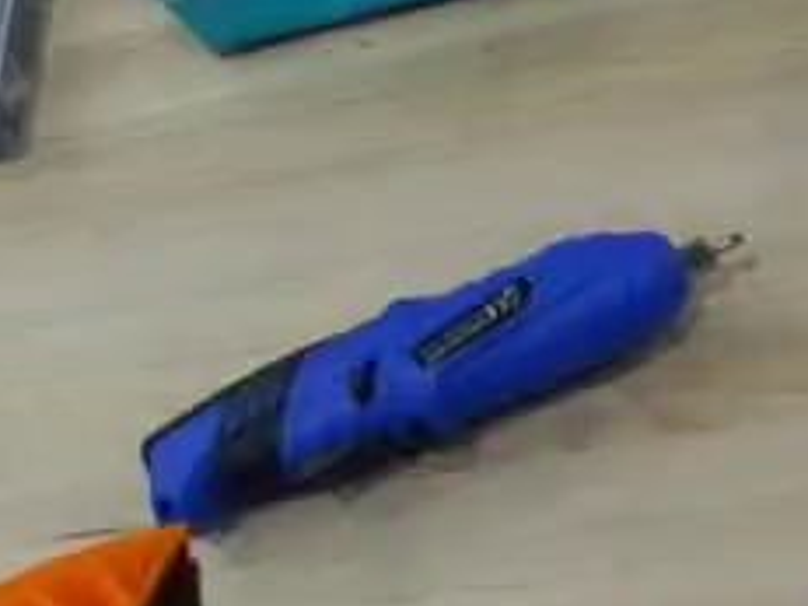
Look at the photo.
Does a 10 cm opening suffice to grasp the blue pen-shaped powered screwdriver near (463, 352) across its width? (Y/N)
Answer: Y
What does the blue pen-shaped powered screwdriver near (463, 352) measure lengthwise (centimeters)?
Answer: 23.0
